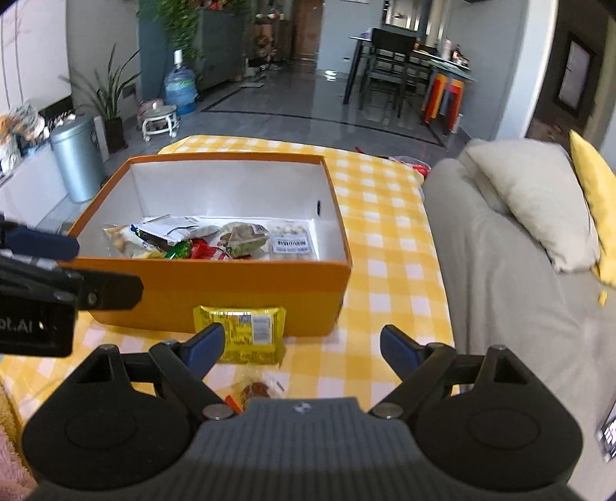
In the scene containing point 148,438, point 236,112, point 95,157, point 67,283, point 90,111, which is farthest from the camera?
point 236,112

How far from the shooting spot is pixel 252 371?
281 mm

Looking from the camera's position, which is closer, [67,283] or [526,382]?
[526,382]

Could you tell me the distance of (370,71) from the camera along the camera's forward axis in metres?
2.354

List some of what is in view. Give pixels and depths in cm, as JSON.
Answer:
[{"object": "orange box", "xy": [216, 285], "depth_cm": 24.4}]

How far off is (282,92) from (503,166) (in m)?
2.809

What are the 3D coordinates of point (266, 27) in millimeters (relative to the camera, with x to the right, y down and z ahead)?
(-643, -3980, 3734)

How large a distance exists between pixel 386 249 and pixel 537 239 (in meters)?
0.396

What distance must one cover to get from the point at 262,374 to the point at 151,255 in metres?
0.189

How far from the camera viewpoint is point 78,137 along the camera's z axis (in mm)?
929

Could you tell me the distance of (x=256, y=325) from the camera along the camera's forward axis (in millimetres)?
266

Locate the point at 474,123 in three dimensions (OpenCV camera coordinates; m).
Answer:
(1.558, -1.249, 2.084)

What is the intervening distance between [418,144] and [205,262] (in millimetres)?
2249

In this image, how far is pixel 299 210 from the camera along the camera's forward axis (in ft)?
1.478

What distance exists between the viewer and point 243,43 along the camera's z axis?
9.456 ft

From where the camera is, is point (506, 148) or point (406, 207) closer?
point (406, 207)

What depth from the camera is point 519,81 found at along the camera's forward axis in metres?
1.362

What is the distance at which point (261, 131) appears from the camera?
184.0 centimetres
